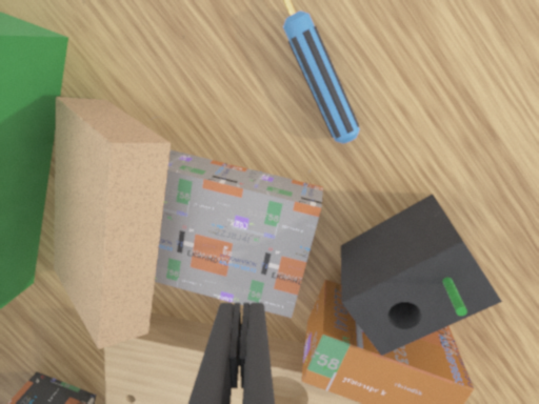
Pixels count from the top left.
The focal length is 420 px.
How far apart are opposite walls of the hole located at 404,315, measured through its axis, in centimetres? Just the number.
1.6

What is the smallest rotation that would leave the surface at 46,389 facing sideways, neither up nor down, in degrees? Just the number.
0

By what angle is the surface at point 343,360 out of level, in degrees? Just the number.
0

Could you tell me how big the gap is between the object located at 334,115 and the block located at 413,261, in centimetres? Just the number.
5.4

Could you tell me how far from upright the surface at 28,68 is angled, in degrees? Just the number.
0

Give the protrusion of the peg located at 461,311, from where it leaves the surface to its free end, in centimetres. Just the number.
2.4

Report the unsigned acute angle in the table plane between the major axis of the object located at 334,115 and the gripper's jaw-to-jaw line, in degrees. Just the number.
63

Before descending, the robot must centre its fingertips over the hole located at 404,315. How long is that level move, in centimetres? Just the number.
7.4

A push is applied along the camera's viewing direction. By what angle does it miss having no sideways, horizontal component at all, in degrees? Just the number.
22

